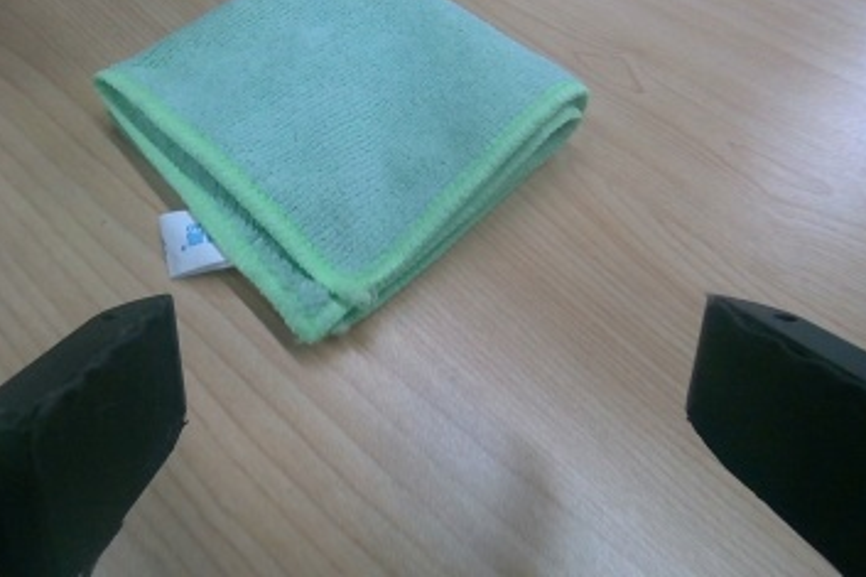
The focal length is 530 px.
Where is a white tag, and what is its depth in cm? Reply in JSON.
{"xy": [195, 256], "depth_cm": 15.9}
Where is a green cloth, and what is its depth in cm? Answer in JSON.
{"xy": [342, 116], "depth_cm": 16.9}
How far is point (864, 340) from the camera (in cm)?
16.0
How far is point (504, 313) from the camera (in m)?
0.163
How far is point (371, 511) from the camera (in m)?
0.136
